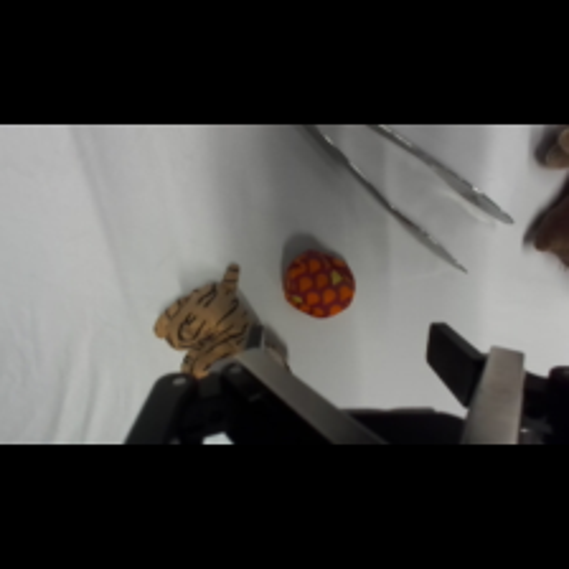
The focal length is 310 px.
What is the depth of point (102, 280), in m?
0.308
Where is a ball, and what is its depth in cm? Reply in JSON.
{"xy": [318, 283], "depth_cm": 27.2}
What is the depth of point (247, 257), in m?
0.303
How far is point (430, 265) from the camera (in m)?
0.307
